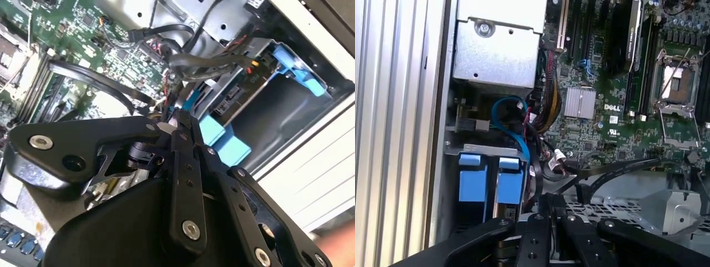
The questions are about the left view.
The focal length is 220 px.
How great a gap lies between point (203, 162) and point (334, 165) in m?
0.357

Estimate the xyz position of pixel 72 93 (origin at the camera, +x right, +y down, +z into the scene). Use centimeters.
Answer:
(-15.6, -5.9, 32.6)

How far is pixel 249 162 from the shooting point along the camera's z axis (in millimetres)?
211

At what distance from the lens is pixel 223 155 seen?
198 mm

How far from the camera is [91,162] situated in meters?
0.072

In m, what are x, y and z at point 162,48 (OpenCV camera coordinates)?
(-0.018, -0.109, 0.285)

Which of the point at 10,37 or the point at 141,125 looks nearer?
the point at 141,125

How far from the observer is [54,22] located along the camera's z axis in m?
0.287

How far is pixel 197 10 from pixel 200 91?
8.1 centimetres

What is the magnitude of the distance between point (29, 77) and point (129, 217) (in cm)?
34.0

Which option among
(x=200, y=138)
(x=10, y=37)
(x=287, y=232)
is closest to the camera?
(x=287, y=232)

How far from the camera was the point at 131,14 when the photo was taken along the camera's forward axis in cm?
28.6

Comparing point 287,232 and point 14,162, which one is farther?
point 287,232

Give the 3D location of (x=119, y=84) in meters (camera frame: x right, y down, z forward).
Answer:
(-0.046, -0.039, 0.177)

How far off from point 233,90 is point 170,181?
12.0 centimetres

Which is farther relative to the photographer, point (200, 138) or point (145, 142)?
point (200, 138)

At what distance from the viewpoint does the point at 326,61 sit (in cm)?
14.8

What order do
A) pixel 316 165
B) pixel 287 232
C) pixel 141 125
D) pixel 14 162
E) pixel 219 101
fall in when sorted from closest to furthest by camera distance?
pixel 14 162 < pixel 287 232 < pixel 141 125 < pixel 219 101 < pixel 316 165

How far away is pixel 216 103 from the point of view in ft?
0.605

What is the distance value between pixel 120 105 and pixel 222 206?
0.881 ft

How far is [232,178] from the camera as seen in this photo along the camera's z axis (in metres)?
0.098

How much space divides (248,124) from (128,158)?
18.9 centimetres

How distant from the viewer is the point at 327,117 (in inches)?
6.36
